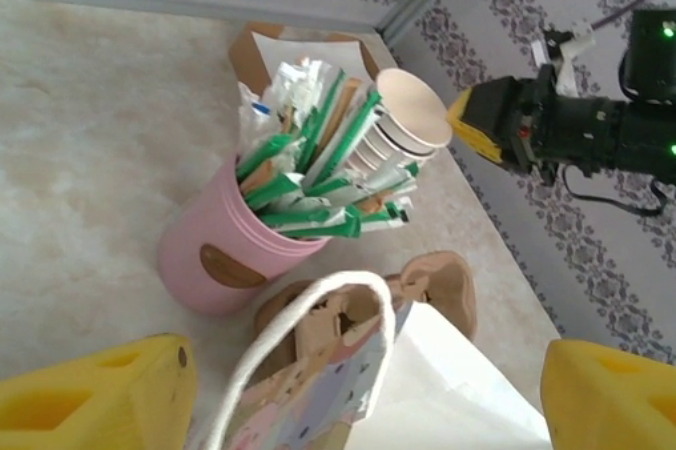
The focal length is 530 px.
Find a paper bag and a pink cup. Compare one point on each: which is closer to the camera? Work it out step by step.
Paper bag: at (449, 422), depth ≈ 29.4 cm
Pink cup: at (221, 256), depth ≈ 40.5 cm
Compare the depths: 29.4 < 40.5
Answer: paper bag
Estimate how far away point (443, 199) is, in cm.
80.6
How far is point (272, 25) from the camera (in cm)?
67.8
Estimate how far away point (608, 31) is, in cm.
76.5
